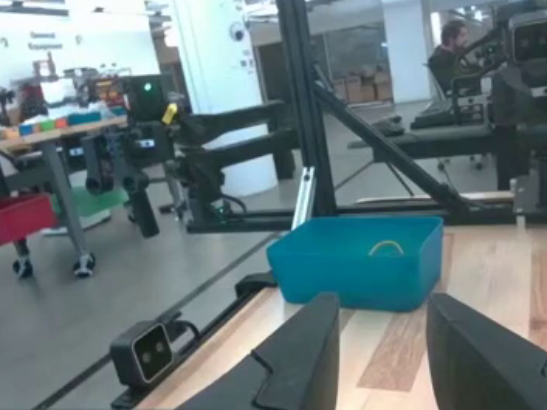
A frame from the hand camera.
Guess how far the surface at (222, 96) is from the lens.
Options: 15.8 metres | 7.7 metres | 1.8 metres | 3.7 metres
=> 3.7 metres
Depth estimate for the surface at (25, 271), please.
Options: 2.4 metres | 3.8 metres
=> 3.8 metres
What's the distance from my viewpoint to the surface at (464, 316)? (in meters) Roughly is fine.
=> 0.1 metres
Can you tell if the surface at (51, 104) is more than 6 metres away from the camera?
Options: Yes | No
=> No
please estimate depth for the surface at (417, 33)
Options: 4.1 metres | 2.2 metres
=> 4.1 metres
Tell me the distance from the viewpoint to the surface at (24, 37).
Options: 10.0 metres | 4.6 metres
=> 4.6 metres
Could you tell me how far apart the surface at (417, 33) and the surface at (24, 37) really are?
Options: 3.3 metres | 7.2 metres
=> 3.3 metres
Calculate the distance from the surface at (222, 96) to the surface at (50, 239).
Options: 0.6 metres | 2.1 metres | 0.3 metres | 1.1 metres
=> 2.1 metres
